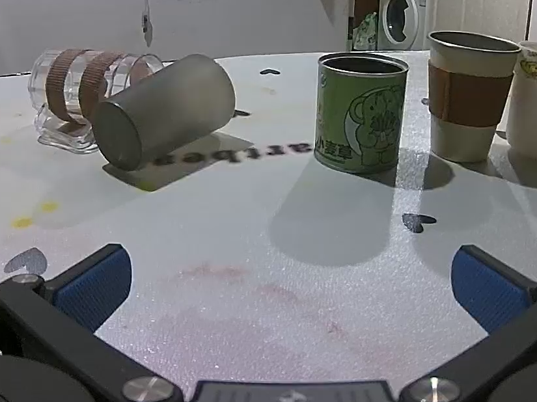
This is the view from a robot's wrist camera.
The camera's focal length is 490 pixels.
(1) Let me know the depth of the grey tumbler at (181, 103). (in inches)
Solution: 15.2 in.
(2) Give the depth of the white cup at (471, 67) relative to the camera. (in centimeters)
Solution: 36.3 cm.
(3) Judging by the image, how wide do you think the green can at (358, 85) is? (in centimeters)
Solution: 6.8 cm.
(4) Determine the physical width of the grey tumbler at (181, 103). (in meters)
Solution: 0.062 m.
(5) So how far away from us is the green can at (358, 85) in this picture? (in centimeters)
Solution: 35.8 cm.
